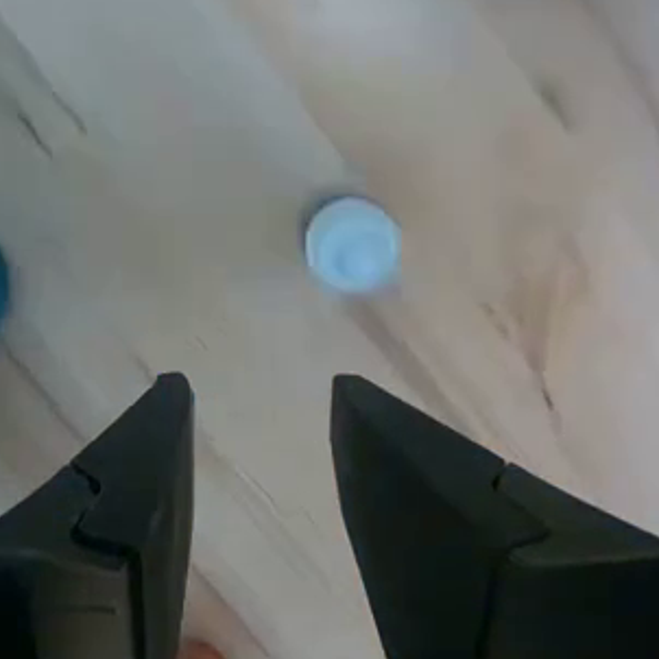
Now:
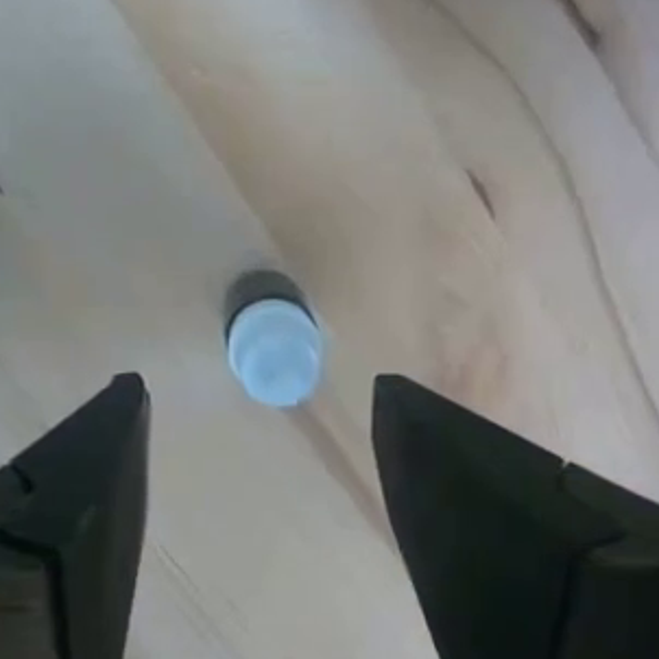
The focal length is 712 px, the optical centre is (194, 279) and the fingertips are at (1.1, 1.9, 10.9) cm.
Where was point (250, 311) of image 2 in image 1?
[329, 209]
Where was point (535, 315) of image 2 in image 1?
[614, 222]
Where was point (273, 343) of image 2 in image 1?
[353, 232]
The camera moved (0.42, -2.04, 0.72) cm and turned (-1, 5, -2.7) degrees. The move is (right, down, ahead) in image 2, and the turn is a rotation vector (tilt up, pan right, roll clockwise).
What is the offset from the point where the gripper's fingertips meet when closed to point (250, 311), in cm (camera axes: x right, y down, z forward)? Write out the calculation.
In image 1: (329, 209)
Lens distortion: small
With the camera's turn undone = (329, 209) rotated by (1, -5, 2.7) degrees = (269, 202)
Shift in y = 202 - 311 = -109 px
Pixels from centre = 202 - 279 = -77 px
Depth = (focal length * move down - pixels from centre * move ahead) / shift = (712 * (-2.04) - (-77) * 0.72) / (-109) = (-1452.48 - (-55.44)) / (-109) = -1397.04 / (-109) = 12.8 cm
Right of the camera = (x - centre x) * depth / focal length = (250 - 194) * 12.8 / 712 = 1.0 cm
Down from the camera = (y - centre y) * depth / focal length = (311 - 279) * 12.8 / 712 = 0.6 cm
From the fingertips = (right, down, depth) - fingertips = (1.0, 0.6, 12.8) - (1.1, 1.9, 10.9) = (-0.1, -1.3, 1.9) cm
Between the fingers? no
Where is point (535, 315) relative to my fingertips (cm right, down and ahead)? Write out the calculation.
In image 1: (614, 222)
Lens distortion: small
With the camera's turn undone = (614, 222) rotated by (1, -5, 2.7) degrees = (537, 230)
Shift in y = 230 - 315 = -85 px
Pixels from centre = 230 - 279 = -49 px
Depth = (focal length * move down - pixels from centre * move ahead) / shift = (712 * (-2.04) - (-49) * 0.72) / (-85) = (-1452.48 - (-35.28)) / (-85) = -1417.2 / (-85) = 16.7 cm
Right of the camera = (x - centre x) * depth / focal length = (535 - 194) * 16.7 / 712 = 8.0 cm
Down from the camera = (y - centre y) * depth / focal length = (315 - 279) * 16.7 / 712 = 0.8 cm
From the fingertips = (right, down, depth) - fingertips = (8.0, 0.8, 16.7) - (1.1, 1.9, 10.9) = (6.9, -1.1, 5.8) cm
Between the fingers? no
